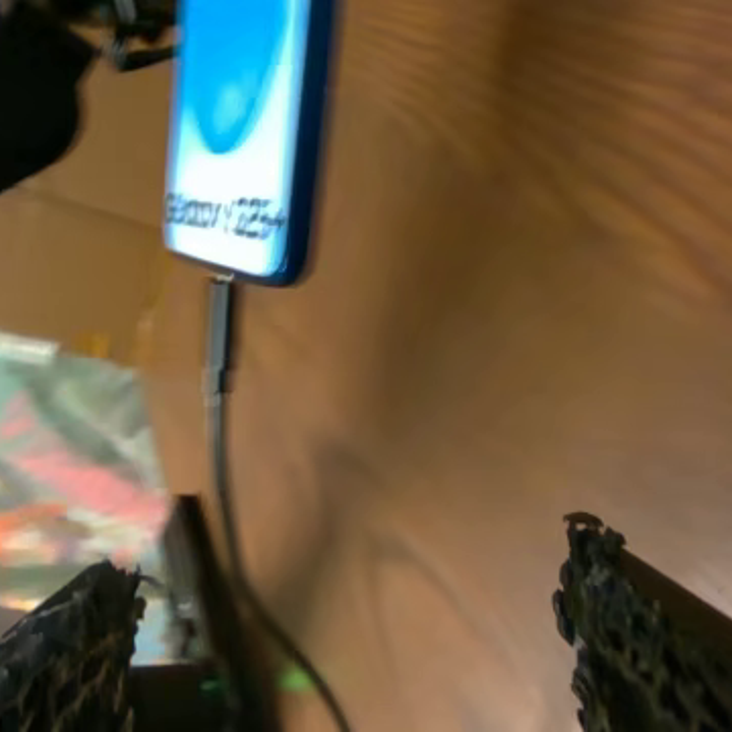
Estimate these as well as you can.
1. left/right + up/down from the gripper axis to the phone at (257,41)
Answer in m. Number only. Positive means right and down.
-0.014, -0.075
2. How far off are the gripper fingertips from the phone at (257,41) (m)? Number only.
0.113
